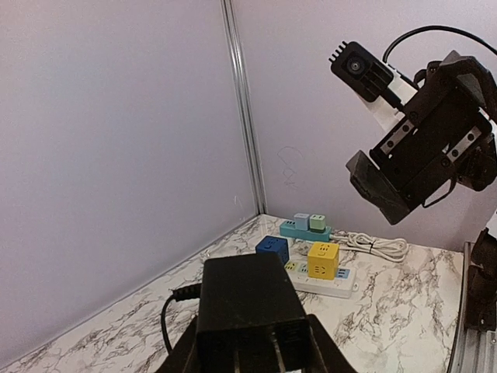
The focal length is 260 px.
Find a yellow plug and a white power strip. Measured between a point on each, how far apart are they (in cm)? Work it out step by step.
Yellow plug: at (323, 254), depth ≈ 52.6 cm
White power strip: at (338, 287), depth ≈ 50.4 cm
Difference across the image ≈ 7.7 cm
Depth difference = 52.6 − 50.4 = 2.2 cm
Total distance = √(difference across the image² + depth difference²) = √(7.7² + 2.2²) = 8.0 cm
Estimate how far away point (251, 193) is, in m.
0.978
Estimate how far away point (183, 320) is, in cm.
51.4
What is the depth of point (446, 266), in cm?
50.1
